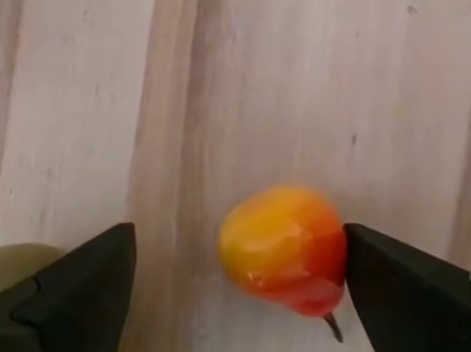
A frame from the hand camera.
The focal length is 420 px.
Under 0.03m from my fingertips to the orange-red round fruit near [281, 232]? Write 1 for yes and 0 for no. 1
